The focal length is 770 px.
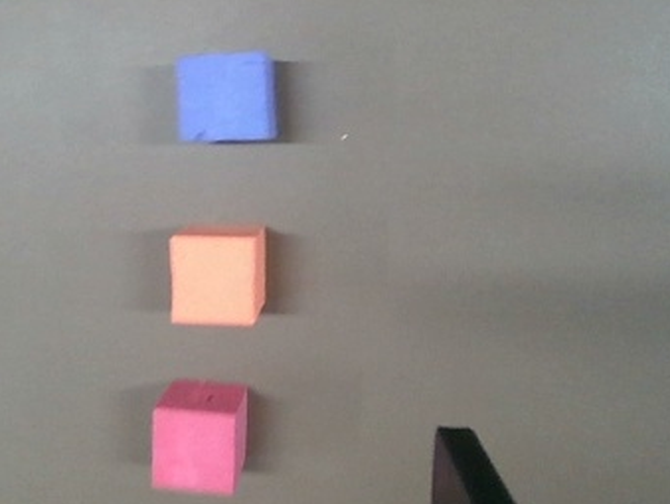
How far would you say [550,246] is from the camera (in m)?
0.58

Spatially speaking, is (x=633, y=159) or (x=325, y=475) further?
(x=325, y=475)

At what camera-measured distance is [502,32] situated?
55.6cm

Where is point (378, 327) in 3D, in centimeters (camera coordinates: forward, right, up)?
(59.4, 3.1, -5.6)

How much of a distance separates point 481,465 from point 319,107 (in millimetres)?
453

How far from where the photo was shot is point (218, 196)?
58.1cm

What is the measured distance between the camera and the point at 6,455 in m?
0.62

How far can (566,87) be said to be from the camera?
1.843 feet

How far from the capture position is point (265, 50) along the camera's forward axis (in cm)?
56.1

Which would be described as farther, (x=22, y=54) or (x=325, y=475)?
(x=325, y=475)

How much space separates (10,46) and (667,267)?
52.0cm

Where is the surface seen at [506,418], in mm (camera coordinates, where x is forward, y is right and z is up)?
(603, 127, -123)

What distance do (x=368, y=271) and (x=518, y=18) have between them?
0.704ft

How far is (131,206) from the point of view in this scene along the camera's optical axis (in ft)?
1.91

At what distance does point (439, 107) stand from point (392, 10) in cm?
7.9

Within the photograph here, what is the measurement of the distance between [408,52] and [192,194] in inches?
7.63

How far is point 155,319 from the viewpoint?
0.60m

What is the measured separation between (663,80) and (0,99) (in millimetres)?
495

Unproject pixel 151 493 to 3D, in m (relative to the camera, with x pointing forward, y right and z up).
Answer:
(0.622, -0.148, -0.193)

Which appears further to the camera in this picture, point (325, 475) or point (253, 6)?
point (325, 475)

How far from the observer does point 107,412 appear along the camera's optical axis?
24.07 inches
